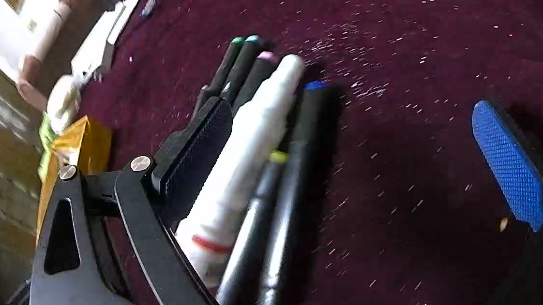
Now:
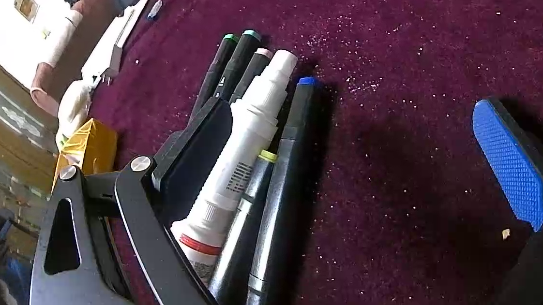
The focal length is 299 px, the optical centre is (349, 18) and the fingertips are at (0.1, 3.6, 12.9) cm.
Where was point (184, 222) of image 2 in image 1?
[190, 222]
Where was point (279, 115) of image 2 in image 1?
[288, 117]
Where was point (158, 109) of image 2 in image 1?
[154, 108]
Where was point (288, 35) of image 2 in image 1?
[292, 40]
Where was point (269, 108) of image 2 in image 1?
[279, 111]
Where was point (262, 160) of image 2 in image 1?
[271, 161]
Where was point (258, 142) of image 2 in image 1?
[268, 144]
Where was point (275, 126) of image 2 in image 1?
[284, 128]
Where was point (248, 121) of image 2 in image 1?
[257, 124]
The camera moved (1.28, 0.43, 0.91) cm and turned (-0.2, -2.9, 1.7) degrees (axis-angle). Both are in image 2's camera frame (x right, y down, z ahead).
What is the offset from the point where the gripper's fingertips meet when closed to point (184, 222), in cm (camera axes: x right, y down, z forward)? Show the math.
In image 1: (190, 222)
Lens distortion: too large to triangulate
Depth ≈ 11.4 cm
Right of the camera ≈ -8.9 cm
Down from the camera ≈ 11.0 cm
From the fingertips = (right, down, depth) - fingertips = (-8.9, 11.0, 11.4) - (0.1, 3.6, 12.9) = (-9.0, 7.4, -1.5) cm
If I closed now, would that point be between the fingertips? no
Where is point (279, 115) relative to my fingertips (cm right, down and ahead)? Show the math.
In image 1: (288, 117)
Lens distortion: small
Corrected for the turn = (288, 117) rotated by (0.2, 2.9, -1.7) degrees = (307, 117)
Shift in x = 307 - 279 = 28 px
Pixels from centre = 307 - 349 = -42 px
Depth = (focal length * move right - pixels from centre * move ahead) / shift = (299 * 1.28 - (-42) * 0.91) / 28 = (382.72 - (-38.22)) / 28 = 420.94 / 28 = 15.0 cm
Right of the camera ≈ -3.7 cm
Down from the camera ≈ 5.2 cm
From the fingertips = (right, down, depth) - fingertips = (-3.7, 5.2, 15.0) - (0.1, 3.6, 12.9) = (-3.8, 1.6, 2.1) cm
If I closed now, would that point be between the fingertips? no
